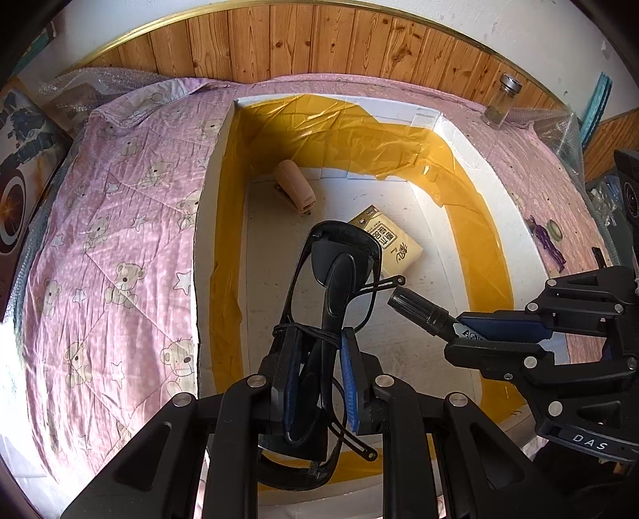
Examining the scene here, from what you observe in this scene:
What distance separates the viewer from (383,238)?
236 millimetres

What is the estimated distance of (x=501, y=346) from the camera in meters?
0.091

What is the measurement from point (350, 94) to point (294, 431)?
1.910 ft

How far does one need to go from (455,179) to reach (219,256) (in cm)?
23.9

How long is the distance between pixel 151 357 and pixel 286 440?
18.1 cm

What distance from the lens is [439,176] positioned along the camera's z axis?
0.810 ft

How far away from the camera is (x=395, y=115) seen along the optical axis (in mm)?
218

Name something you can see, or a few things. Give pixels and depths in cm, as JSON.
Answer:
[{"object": "white foam box", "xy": [208, 223], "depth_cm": 13.8}, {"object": "pink bear-print bed quilt", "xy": [120, 248], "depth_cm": 23.5}, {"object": "beige stapler", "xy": [295, 188], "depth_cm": 25.1}]

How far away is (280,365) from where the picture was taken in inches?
3.50

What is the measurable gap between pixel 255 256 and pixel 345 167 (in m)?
0.157

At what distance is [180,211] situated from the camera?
0.265 metres

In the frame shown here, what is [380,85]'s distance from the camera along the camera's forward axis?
481mm

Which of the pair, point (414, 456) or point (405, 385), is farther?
point (405, 385)

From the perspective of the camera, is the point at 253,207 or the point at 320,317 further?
the point at 253,207

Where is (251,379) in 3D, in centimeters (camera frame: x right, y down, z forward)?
(-2.4, 3.9, 7.9)

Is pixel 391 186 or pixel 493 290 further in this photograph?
pixel 391 186

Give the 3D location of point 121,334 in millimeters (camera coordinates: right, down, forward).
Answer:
(-208, 67, 190)

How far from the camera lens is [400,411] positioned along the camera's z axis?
63mm
